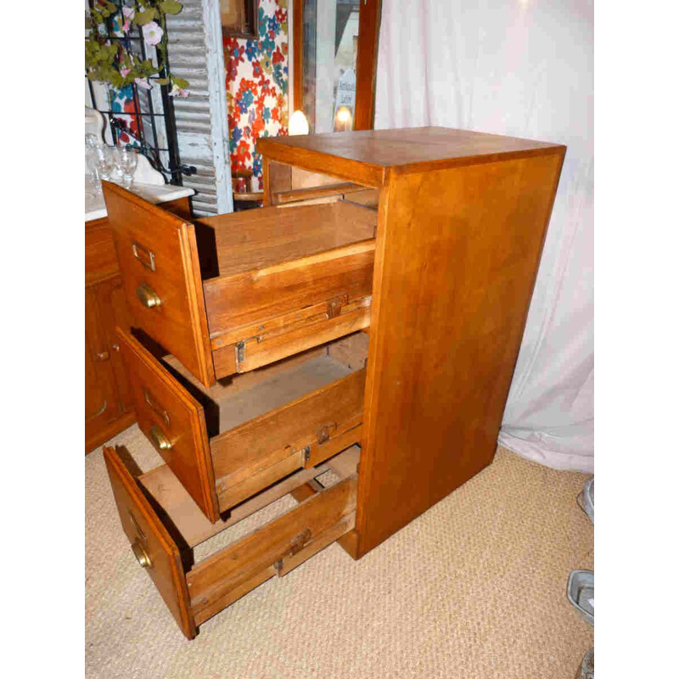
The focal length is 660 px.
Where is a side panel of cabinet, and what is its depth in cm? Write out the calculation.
Pixel: (445, 328)
Endpoints: (360, 555), (489, 165)
Size in pixels = √((489 - 360)² + (555 - 165)²) = 411 px
Real size ≈ 98.1 cm
Depth = focal length · real size / size in pixels = 660 · 98.1 / 411 = 157.5 cm
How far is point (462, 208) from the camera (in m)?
1.407
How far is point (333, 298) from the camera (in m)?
1.376
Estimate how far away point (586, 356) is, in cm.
197.7
